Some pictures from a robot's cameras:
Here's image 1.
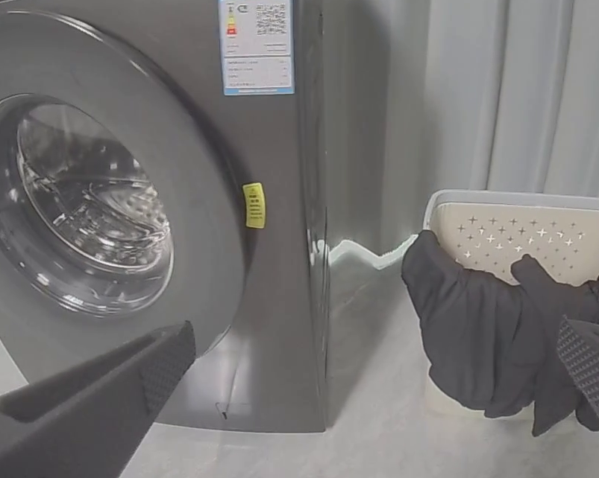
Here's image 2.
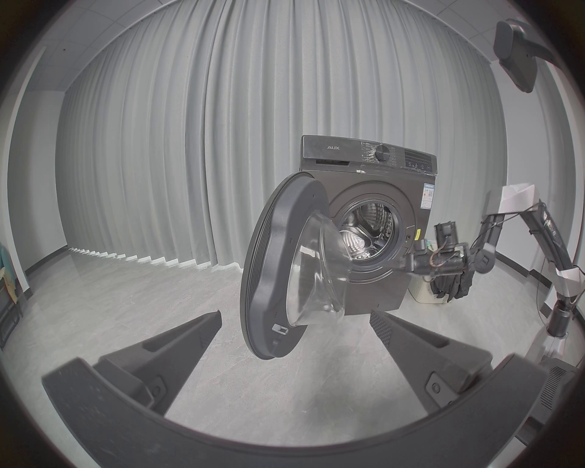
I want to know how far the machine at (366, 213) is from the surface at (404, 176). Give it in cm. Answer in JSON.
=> {"estimate_cm": 35.3}
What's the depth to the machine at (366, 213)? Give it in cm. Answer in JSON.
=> {"estimate_cm": 86.2}
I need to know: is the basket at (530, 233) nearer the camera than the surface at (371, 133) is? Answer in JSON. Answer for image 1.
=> {"estimate": true}
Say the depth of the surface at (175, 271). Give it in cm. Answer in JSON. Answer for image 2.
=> {"estimate_cm": 114.1}
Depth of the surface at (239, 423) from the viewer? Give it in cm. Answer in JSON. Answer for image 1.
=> {"estimate_cm": 68.3}
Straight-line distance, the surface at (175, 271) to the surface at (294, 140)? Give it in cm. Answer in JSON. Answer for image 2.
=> {"estimate_cm": 138.0}
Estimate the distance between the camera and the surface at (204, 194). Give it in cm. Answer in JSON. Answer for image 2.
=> {"estimate_cm": 102.1}
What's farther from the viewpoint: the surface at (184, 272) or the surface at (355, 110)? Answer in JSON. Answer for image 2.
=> {"estimate": "surface at (184, 272)"}
